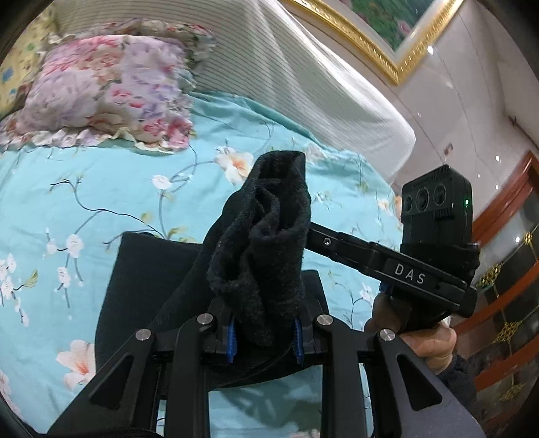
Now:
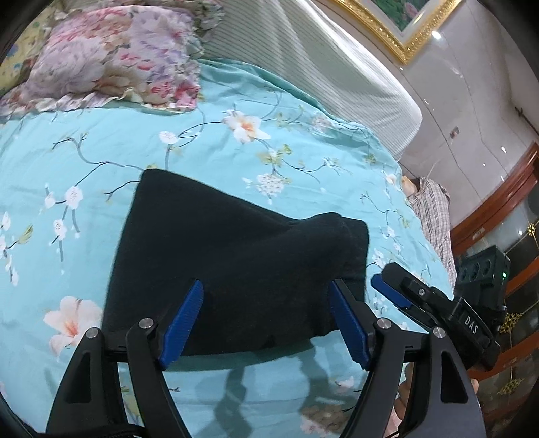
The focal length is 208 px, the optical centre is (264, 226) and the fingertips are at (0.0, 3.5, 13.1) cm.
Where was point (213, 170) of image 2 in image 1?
[205, 216]
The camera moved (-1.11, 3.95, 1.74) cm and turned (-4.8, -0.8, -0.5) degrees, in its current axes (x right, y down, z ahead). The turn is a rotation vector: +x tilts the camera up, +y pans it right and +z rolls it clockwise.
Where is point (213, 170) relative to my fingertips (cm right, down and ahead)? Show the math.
Match in image 1: (205, 216)
Lens distortion: too large to triangulate
Depth: about 28.6 cm
Right of the camera: about -7.4 cm
Down from the camera: about -8.1 cm
From the fingertips = (right, down, depth) - fingertips = (-7.4, -8.1, 28.6) - (0.0, 3.5, 13.1) = (-7.4, -11.6, 15.5) cm
Between the fingers? no
